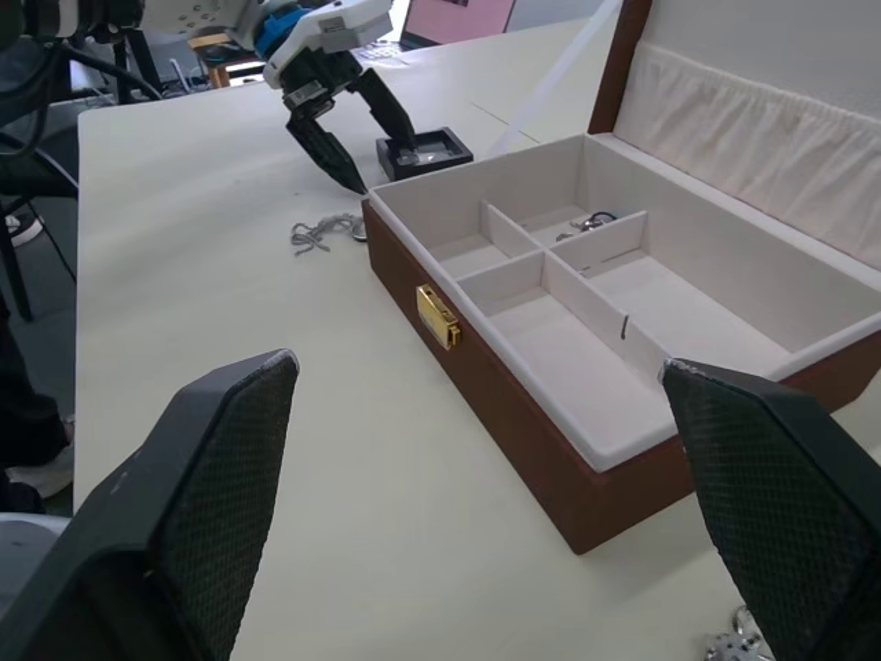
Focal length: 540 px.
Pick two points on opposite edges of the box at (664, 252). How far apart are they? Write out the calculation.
True span ~ 22.6 cm
Edge pixels: (465, 396), (859, 114)
Apparent span = sqrt((859 - 465)**2 + (396 - 114)**2) = 485 px
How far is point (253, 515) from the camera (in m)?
0.080
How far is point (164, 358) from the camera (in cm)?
30.2
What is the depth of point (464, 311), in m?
0.240
